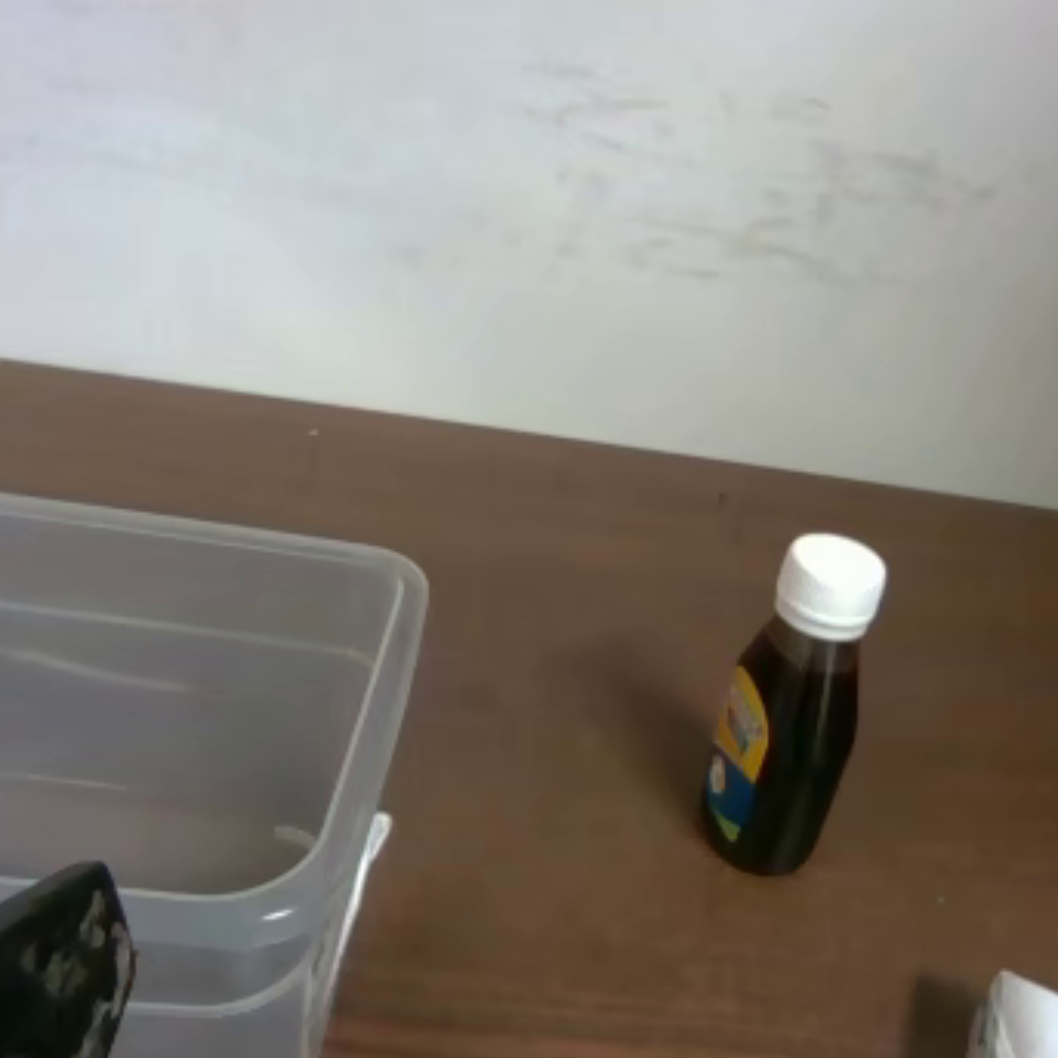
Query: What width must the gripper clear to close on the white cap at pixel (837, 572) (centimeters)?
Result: 2.9 cm, roughly.
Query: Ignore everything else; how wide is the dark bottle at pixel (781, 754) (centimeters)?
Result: I'd say 3.9 cm.
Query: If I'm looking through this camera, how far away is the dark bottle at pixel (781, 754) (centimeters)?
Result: About 31.3 cm from the camera.
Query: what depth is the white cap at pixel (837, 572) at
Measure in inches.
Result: Looks like 11.6 in.
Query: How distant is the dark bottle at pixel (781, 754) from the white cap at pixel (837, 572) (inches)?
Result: Around 2.4 in.
